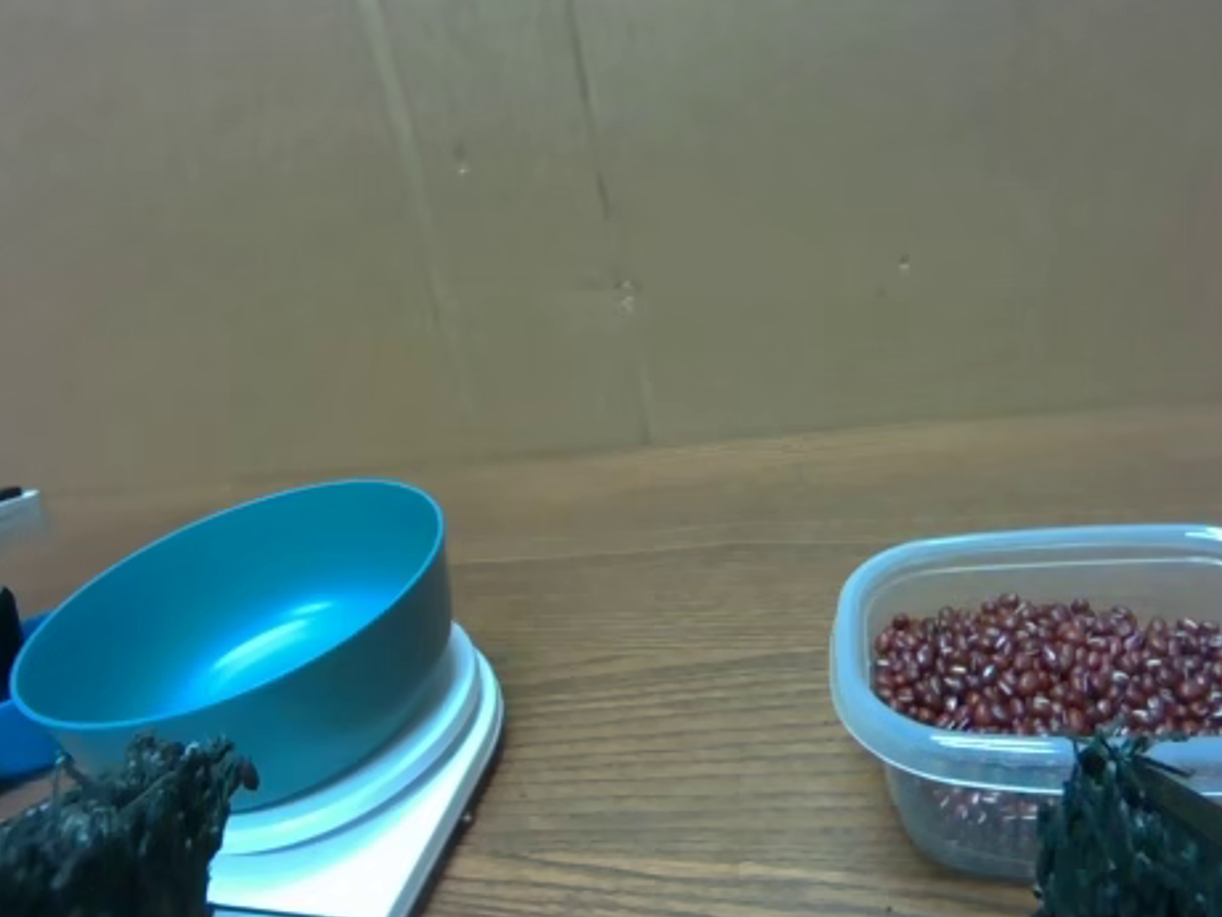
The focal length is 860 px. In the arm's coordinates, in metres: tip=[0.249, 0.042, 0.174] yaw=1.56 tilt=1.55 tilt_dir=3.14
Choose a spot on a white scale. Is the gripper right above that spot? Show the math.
White scale: at (327, 860)
Where the gripper would land: below the image
Error right in the image ~ -0.149 m
Error up in the image ~ 0.145 m
Image right, in the arm's axes = (cos(yaw), sin(yaw)) = (cos(1.56), sin(1.56)) = (0.011, 1.000)
Image up, in the arm's axes = (-sin(yaw), cos(yaw)) = (-1.000, 0.011)
Move = error right * image right + error up * image up = -0.149 * (0.011, 1.000) + 0.145 * (-1.000, 0.011) = (-0.147, -0.147) m
New position = tip + move = (0.249, 0.042) + (-0.147, -0.147) = (0.102, -0.105) m
Length of the move = sqrt((-0.147)**2 + (-0.147)**2) = 0.208 m
Lined up (within 0.02 m)? 0.208 >= 0.02, so no
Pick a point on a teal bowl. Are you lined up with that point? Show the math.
Teal bowl: at (258, 634)
Where the gripper would land: below the image
Error right in the image ~ -0.218 m
Error up in the image ~ 0.264 m
Image right, in the arm's axes = (cos(yaw), sin(yaw)) = (cos(1.56), sin(1.56)) = (0.011, 1.000)
Image up, in the arm's axes = (-sin(yaw), cos(yaw)) = (-1.000, 0.011)
Move = error right * image right + error up * image up = -0.218 * (0.011, 1.000) + 0.264 * (-1.000, 0.011) = (-0.266, -0.215) m
New position = tip + move = (0.249, 0.042) + (-0.266, -0.215) = (-0.017, -0.173) m
Length of the move = sqrt((-0.266)**2 + (-0.215)**2) = 0.342 m
Lined up (within 0.02 m)? 0.342 >= 0.02, so no
